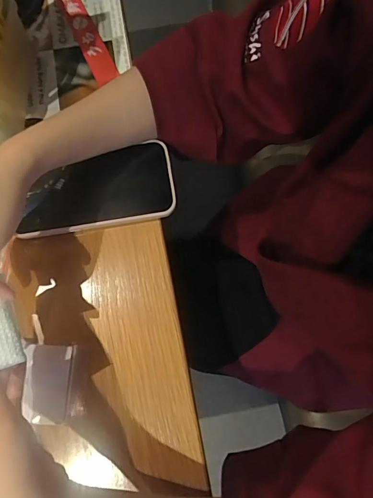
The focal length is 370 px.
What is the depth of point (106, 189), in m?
0.37
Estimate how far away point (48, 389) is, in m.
0.33
